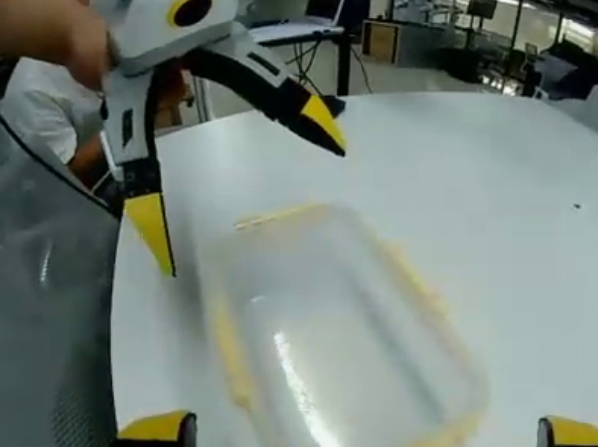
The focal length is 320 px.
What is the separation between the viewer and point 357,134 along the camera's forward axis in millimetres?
499

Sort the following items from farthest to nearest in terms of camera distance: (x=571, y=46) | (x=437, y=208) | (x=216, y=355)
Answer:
1. (x=571, y=46)
2. (x=437, y=208)
3. (x=216, y=355)

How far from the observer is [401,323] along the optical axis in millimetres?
226

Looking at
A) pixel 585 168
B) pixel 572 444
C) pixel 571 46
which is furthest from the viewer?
pixel 571 46

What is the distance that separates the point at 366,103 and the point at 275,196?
37.5 cm

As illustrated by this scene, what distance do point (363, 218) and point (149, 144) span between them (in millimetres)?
225

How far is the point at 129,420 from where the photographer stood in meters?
0.178

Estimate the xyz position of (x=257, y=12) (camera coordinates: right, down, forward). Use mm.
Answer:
(-966, -3918, 4980)

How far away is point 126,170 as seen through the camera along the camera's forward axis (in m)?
0.165

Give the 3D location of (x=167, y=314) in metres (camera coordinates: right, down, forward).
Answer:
(-0.116, 0.074, 0.252)

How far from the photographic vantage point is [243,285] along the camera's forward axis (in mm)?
271

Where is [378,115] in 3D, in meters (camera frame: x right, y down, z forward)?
(0.141, -0.206, 0.564)

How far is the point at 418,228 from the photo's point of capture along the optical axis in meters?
0.310

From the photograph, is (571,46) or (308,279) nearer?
(308,279)

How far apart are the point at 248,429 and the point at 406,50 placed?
5.068 meters

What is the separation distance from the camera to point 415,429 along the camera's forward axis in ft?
0.529

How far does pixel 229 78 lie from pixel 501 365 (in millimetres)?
290

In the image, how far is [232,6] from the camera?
166mm

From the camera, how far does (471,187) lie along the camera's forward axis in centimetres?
36.8

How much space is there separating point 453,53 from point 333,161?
16.560 feet

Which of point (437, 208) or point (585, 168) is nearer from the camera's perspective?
point (437, 208)

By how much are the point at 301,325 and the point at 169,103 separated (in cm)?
20.0
